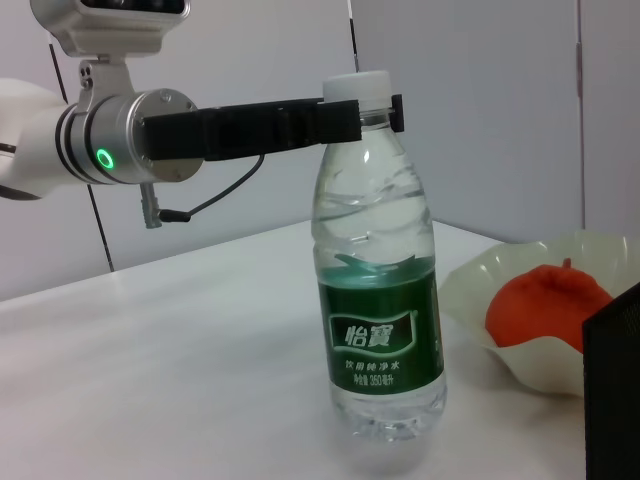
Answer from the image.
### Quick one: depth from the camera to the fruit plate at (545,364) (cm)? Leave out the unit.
37

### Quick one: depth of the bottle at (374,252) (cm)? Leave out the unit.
30

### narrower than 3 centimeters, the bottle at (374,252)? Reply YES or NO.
NO

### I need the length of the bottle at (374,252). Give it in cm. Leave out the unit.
19

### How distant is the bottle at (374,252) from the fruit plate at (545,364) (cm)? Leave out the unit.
15

